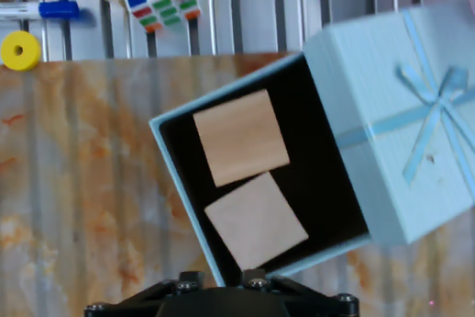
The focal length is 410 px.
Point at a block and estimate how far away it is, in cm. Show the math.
Pixel: (237, 129)
Endpoints: (204, 150), (278, 125)
Span in the image = √((278 - 204)² + (150 - 125)²) = 78 px
Real span ≈ 5.9 cm
Distance from the camera = focal length × real span / span in the image = 410 × 5.9 / 78 = 31.0 cm
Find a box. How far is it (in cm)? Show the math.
Pixel: (401, 147)
Endpoints: (303, 51), (383, 244)
Span in the image = √((383 - 303)² + (244 - 51)²) = 209 px
Real span ≈ 14.7 cm
Distance from the camera = focal length × real span / span in the image = 410 × 14.7 / 209 = 28.8 cm
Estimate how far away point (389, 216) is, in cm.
27.8
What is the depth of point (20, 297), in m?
0.390
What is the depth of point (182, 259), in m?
0.380
